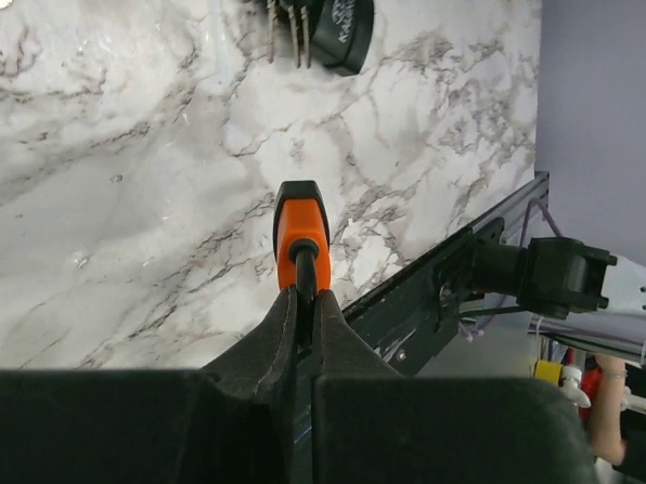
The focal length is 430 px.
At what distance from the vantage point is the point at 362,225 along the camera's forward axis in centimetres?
37.1

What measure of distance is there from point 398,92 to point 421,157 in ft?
0.244

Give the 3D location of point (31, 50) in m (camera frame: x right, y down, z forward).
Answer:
(-0.122, -0.081, 0.179)

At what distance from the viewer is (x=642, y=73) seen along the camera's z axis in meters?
0.606

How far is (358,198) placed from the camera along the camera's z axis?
1.182 ft

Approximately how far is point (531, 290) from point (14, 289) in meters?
0.465

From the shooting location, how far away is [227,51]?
0.812 feet

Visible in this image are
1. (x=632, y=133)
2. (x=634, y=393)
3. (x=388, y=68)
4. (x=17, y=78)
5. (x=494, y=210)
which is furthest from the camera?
(x=634, y=393)

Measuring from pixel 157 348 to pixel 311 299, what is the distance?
0.148m

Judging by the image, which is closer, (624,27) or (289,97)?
(289,97)

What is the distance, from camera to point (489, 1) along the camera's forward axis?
0.493 m

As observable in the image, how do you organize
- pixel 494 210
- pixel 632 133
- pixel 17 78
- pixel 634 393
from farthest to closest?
1. pixel 634 393
2. pixel 632 133
3. pixel 494 210
4. pixel 17 78

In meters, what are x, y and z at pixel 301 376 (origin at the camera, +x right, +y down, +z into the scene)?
(-0.004, 0.024, 0.076)

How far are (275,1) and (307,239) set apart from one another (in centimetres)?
17.0

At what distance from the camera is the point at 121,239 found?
0.218 m

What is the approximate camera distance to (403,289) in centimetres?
43.8

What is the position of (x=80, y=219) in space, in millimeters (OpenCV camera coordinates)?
(-115, -11, 202)

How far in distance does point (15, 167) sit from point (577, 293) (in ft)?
1.591

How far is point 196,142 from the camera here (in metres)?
0.242

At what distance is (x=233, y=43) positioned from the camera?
0.250m

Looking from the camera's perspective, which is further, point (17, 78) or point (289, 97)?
point (289, 97)

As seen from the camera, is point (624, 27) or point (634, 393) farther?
point (634, 393)

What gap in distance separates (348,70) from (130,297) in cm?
20.6
